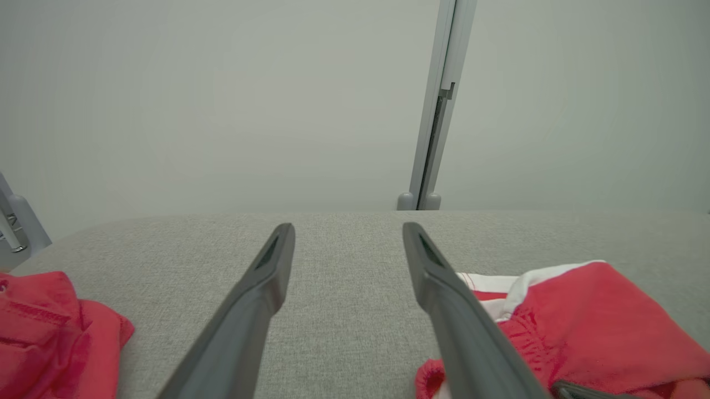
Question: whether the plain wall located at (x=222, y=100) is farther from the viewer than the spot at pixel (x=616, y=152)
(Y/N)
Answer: N

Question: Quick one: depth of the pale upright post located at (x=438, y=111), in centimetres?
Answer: 63 centimeters

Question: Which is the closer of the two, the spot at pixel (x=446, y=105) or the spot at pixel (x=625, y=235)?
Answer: the spot at pixel (x=625, y=235)

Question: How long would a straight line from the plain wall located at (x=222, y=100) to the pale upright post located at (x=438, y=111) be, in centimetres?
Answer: 47 centimeters

